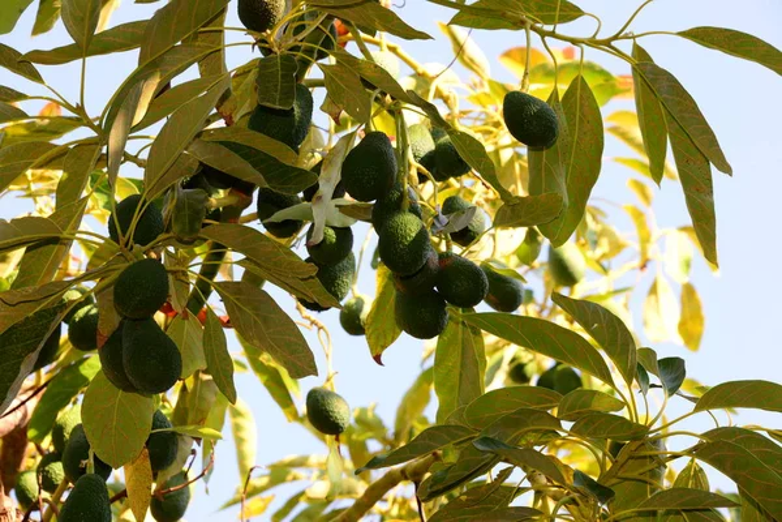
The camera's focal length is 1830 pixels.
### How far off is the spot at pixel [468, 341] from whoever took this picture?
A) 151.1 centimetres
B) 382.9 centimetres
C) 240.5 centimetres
C)

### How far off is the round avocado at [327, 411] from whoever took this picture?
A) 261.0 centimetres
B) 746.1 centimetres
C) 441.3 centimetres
A)

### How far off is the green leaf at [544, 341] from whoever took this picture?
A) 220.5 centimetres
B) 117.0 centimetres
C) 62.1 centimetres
A)

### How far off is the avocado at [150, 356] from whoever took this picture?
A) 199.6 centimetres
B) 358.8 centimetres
A)

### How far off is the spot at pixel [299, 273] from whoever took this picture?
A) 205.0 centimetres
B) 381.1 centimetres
A)

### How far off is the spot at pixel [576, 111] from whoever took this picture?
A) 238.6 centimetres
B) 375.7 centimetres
A)

